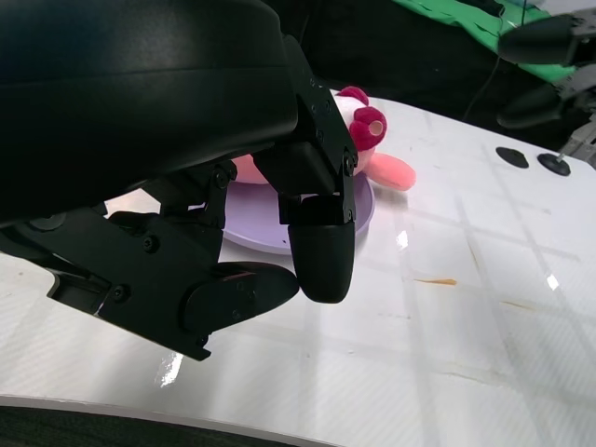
I'd like the distance from the camera to the plate at column 363, row 209. A rough figure will do.
Approximately 36 cm.
I'd like the distance from the camera to the surface at column 264, row 257. A rough figure will do.
Approximately 29 cm.
I'd like the distance from the camera to the surface at column 578, row 273. A rough figure will do.
Approximately 41 cm.
I'd like the distance from the camera to the surface at column 440, row 143. A rough figure will do.
Approximately 54 cm.
I'd like the distance from the camera to the surface at column 547, row 293. A rough figure will do.
Approximately 37 cm.
I'd like the distance from the camera to the surface at column 326, row 33. A rough figure will do.
Approximately 86 cm.
